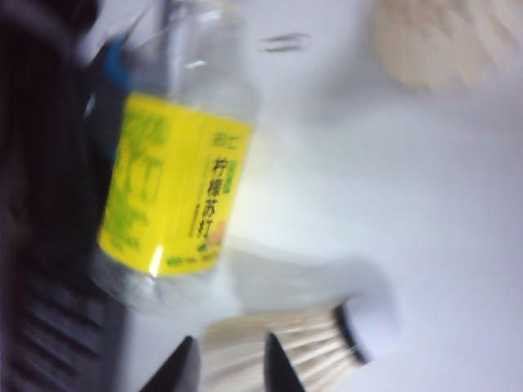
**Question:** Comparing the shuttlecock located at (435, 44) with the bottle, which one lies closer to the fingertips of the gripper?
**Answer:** bottle

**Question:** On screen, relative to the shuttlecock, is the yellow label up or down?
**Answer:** down

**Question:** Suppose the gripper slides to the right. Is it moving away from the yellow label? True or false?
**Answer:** True

